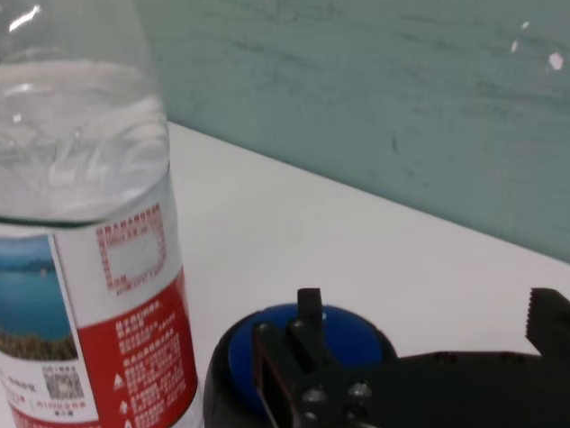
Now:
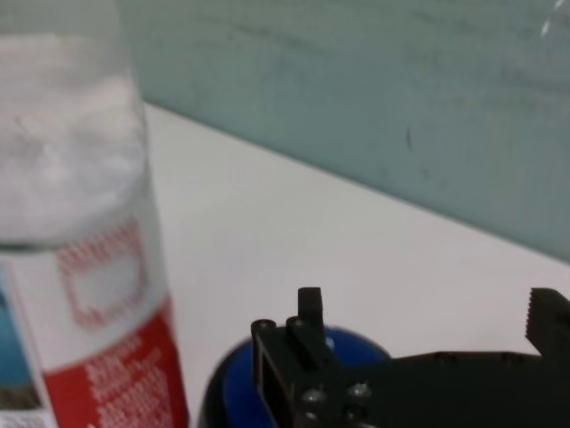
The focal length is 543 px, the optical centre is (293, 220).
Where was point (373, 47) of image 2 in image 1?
[361, 61]
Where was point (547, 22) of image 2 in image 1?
[515, 43]
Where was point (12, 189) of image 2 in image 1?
[63, 177]
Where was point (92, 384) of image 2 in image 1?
[119, 340]
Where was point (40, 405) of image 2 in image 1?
[75, 357]
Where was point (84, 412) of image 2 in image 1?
[112, 364]
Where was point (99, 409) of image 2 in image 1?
[125, 362]
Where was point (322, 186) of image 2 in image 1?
[315, 190]
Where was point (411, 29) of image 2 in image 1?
[395, 45]
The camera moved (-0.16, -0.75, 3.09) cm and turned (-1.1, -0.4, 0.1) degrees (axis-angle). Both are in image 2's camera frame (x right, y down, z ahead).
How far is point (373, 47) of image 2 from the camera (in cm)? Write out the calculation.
In image 1: (361, 61)
Lens distortion: small
Without the rotation = (361, 61) rotated by (1.1, 0.4, -0.1) degrees = (365, 49)
Shift in x = 365 − 373 = -8 px, too small to triangulate
Depth by eye ≈ 39.0 cm
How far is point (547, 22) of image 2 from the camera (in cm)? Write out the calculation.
In image 1: (515, 43)
Lens distortion: small
Without the rotation = (515, 43) rotated by (1.1, 0.4, -0.1) degrees = (521, 30)
Shift in x = 521 − 547 = -26 px
Pixels from centre = 521 − 293 = 228 px
Depth = (focal length × move right − pixels from centre × move ahead) ÷ shift = (543 × (-0.16) − 228 × 3.09) ÷ (-26) = (-86.88 − 704.52) ÷ (-26) = -791.4 ÷ (-26) = 30.4 cm
